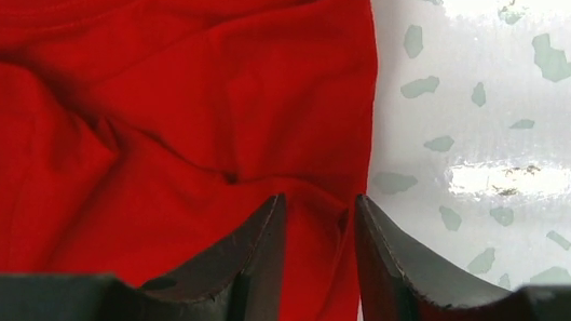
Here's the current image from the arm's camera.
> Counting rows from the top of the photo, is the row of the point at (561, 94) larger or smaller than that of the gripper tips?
smaller
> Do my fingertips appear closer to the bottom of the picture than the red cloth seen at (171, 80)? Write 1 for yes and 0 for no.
1
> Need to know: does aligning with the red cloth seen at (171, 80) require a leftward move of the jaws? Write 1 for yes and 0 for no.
1
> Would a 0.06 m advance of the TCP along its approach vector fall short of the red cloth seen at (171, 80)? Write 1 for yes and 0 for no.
0
